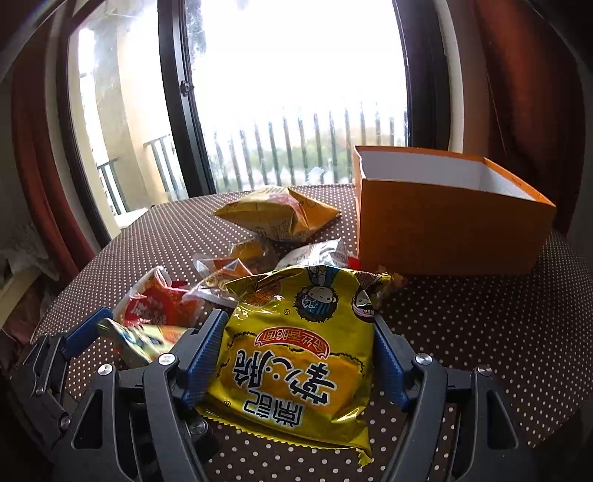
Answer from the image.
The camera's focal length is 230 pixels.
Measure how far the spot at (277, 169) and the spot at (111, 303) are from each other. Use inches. approx 24.6 inches
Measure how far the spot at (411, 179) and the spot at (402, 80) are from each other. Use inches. approx 15.9 inches
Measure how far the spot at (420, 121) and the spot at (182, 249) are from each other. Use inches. approx 27.4 inches
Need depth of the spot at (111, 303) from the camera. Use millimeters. Looks like 265 millimeters.
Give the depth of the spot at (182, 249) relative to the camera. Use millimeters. 368 millimeters from the camera.
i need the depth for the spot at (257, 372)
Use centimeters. Roughly 8.4 centimeters.
